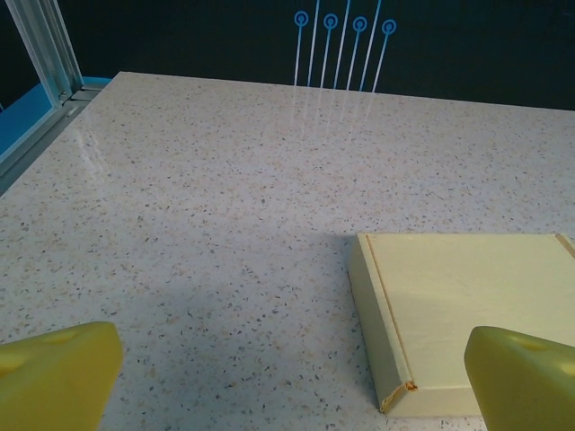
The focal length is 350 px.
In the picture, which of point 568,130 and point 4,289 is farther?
point 568,130

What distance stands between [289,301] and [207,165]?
16.9 cm

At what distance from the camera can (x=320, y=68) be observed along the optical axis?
0.474m

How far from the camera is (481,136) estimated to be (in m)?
0.424

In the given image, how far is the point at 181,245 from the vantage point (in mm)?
269

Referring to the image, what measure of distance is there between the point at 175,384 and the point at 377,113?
1.258 feet

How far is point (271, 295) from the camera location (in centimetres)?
24.3

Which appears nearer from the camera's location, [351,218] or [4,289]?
[4,289]

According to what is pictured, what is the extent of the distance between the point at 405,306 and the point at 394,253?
39 mm

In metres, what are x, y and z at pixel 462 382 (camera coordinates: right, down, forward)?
(0.085, 0.082, 0.168)

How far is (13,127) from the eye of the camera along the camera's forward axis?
401mm

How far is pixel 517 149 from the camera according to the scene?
40.9 centimetres

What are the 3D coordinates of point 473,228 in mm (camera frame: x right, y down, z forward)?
(164, 12, 306)

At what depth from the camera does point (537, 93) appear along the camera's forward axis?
19.05 inches

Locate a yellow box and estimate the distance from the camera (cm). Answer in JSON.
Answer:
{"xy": [467, 305], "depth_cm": 19.8}

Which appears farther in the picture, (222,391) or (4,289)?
(4,289)

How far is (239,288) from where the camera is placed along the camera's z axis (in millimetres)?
246

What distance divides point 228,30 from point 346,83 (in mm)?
171
